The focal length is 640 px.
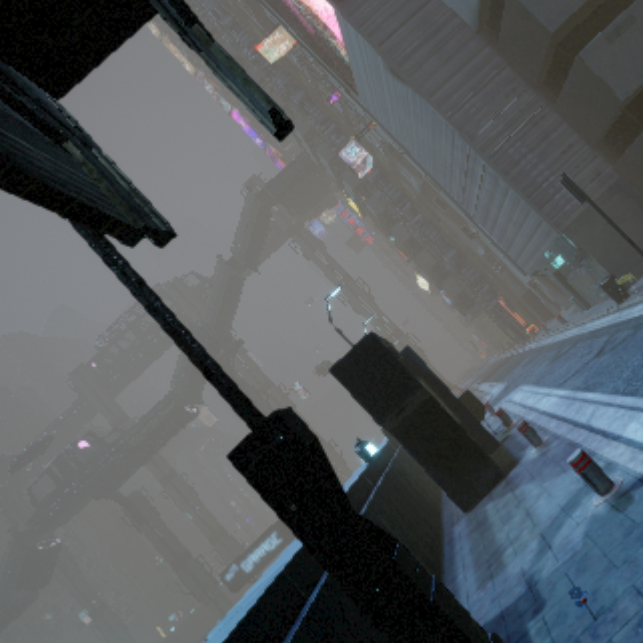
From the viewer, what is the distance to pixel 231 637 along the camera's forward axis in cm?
457

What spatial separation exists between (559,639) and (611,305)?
59.1 feet

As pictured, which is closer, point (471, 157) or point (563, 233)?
point (563, 233)

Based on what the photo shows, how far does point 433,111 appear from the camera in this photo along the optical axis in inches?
925

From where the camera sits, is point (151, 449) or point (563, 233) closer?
point (563, 233)

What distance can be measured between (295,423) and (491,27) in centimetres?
2154

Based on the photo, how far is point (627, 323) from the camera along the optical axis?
1559 centimetres

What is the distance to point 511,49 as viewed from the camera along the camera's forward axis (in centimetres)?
2141

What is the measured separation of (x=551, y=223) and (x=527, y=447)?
11.4 m

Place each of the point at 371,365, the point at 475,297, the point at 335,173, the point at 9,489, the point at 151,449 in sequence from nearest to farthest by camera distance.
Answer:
the point at 371,365 < the point at 475,297 < the point at 335,173 < the point at 151,449 < the point at 9,489

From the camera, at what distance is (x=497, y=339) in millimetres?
72816

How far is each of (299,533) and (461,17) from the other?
22.5 m

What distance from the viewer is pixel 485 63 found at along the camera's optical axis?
22.7 metres

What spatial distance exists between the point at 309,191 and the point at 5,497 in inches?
2012

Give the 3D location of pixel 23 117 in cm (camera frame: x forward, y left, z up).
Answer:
(484, 204, 144)

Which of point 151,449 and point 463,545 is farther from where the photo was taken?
point 151,449

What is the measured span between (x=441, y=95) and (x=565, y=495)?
59.6 feet

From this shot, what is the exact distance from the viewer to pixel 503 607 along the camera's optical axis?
6821mm

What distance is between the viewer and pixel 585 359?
1622 cm

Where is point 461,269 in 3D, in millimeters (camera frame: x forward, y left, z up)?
(44129, -10097, 3730)

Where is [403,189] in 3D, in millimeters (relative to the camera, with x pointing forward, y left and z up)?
(50549, -6837, 10626)

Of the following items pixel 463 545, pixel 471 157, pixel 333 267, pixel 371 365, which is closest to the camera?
pixel 463 545

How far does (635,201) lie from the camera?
2126cm
